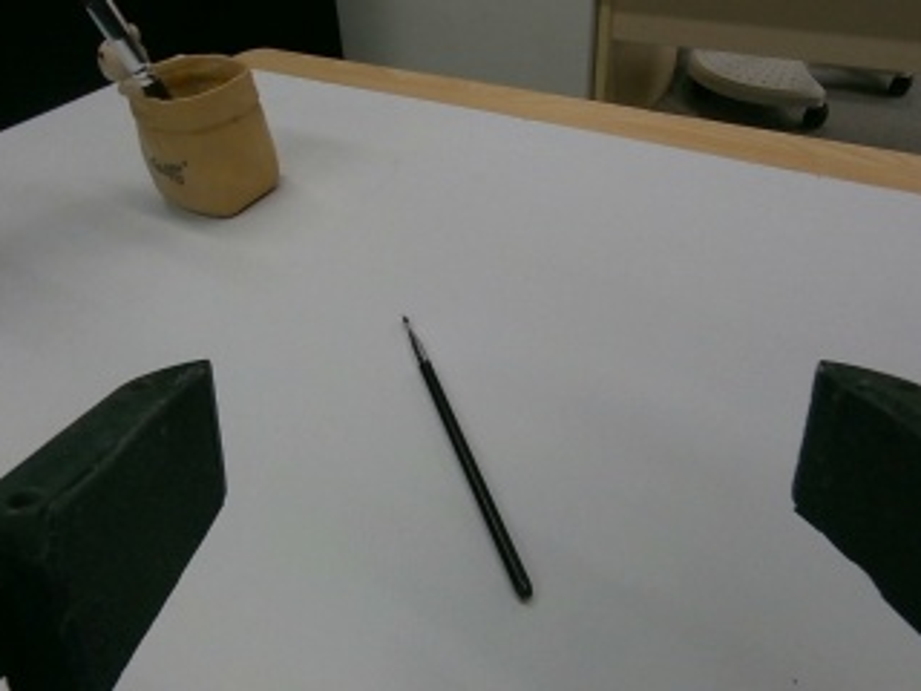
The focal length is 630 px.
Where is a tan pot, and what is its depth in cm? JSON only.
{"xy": [202, 133], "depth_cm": 36.2}
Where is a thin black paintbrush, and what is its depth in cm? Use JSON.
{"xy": [467, 459], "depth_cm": 24.1}
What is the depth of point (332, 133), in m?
0.477
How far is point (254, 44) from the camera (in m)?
1.385
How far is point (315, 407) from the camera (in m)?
0.272
